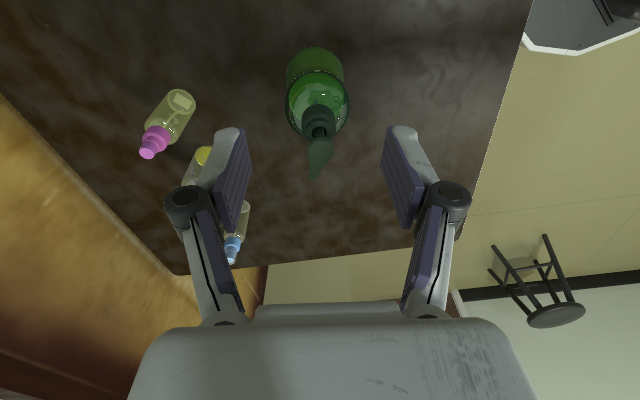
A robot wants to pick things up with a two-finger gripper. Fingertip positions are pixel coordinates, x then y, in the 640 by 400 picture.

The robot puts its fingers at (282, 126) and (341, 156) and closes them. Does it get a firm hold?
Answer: Yes

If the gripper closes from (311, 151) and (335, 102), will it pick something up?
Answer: No

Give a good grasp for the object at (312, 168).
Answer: [[292, 134], [335, 150]]

